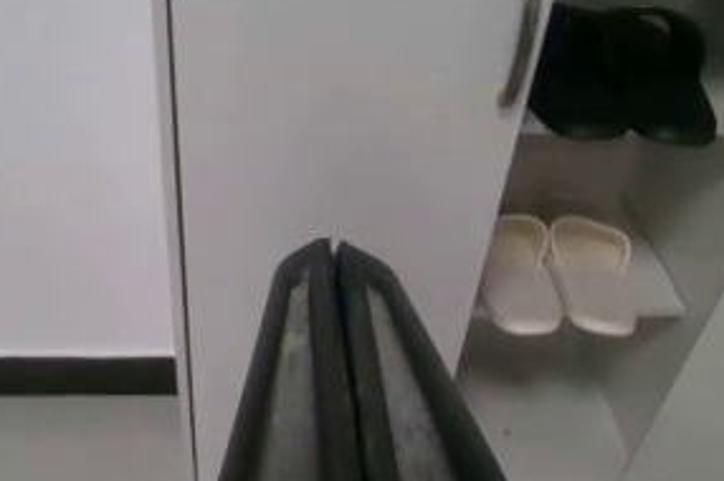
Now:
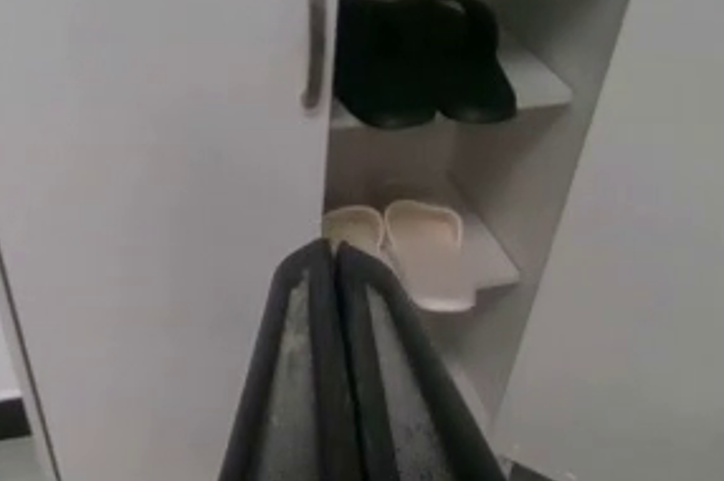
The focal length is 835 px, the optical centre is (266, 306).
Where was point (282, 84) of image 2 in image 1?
[479, 83]
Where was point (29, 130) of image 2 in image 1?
[231, 98]
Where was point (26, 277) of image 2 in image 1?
[203, 238]
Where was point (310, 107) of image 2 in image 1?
[504, 107]
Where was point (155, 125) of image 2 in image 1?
[350, 107]
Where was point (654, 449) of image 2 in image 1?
out of view
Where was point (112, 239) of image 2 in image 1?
[289, 213]
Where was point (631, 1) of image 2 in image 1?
out of view
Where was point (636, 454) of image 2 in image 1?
out of view
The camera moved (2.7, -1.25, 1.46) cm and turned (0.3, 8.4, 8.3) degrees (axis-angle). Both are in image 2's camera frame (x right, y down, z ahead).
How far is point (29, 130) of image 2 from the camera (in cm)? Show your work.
Match in image 1: (231, 98)
Lens distortion: small
Without the rotation = (231, 98) rotated by (-0.3, -8.4, -8.3) degrees = (77, 115)
Shift in x = 77 - 29 = 48 px
Pixels from centre = 77 - 266 = -189 px
Depth = (focal length × move right - pixels from centre × move ahead) / shift = (835 × 2.7 - (-189) × 1.46) / 48 = (2254.5 - (-275.94)) / 48 = 2530.44 / 48 = 52.7 cm
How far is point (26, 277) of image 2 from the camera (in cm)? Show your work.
Match in image 1: (203, 238)
Lens distortion: small
Without the rotation = (203, 238) rotated by (-0.3, -8.4, -8.3) degrees = (69, 260)
Shift in x = 69 - 26 = 43 px
Pixels from centre = 69 - 266 = -197 px
Depth = (focal length × move right - pixels from centre × move ahead) / shift = (835 × 2.7 - (-197) × 1.46) / 43 = (2254.5 - (-287.62)) / 43 = 2542.12 / 43 = 59.1 cm
